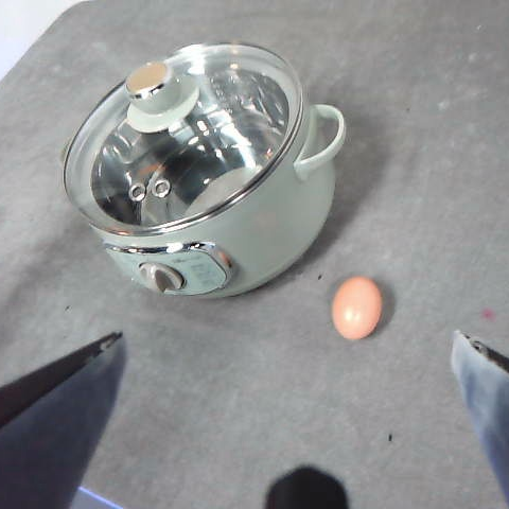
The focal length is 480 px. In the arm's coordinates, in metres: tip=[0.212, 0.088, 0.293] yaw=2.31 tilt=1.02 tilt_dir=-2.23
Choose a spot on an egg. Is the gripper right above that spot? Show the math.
Egg: pixel (355, 308)
Spot straight below the gripper: (398, 506)
Offset right in the picture: about -0.016 m
Offset up in the picture: about 0.143 m
Picture right, in the arm's axes = (cos(yaw), sin(yaw)) = (cos(2.31), sin(2.31)) = (-0.674, 0.739)
Picture up, in the arm's axes = (-sin(yaw), cos(yaw)) = (-0.739, -0.674)
Move = offset right * picture right + offset up * picture up = -0.016 * (-0.674, 0.739) + 0.143 * (-0.739, -0.674) = (-0.095, -0.108) m
Target = tip + move = (0.212, 0.088) + (-0.095, -0.108) = (0.117, -0.020) m
Distance to move = sqrt((-0.095)^2 + (-0.108)^2) = 0.144 m
Lined up (within 0.02 m)? 0.144 >= 0.02, so no
